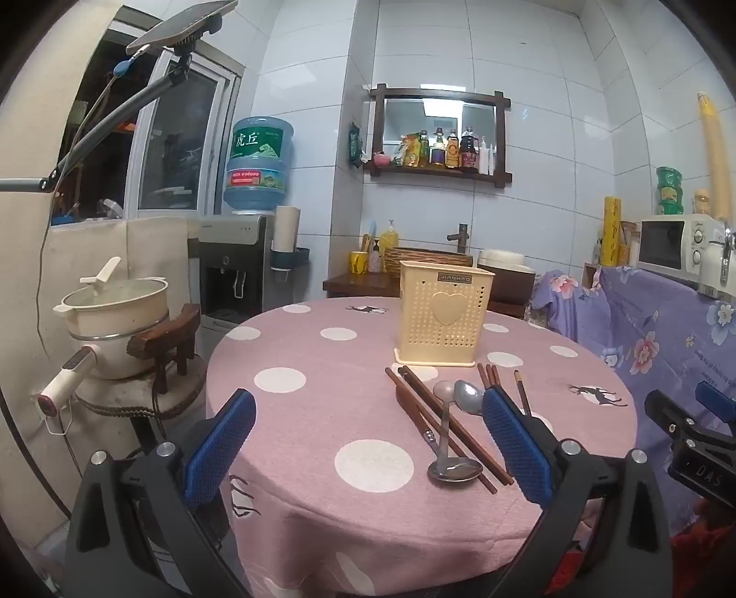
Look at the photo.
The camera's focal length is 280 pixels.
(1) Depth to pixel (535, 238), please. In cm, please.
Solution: ~127.4 cm
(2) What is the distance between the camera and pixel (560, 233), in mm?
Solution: ~1226 mm
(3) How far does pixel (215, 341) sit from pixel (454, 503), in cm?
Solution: ~111.6 cm
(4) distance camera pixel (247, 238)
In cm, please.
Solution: ~91.0 cm
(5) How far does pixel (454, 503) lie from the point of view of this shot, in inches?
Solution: ~7.1 in
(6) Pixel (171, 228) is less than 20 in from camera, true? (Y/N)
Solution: N
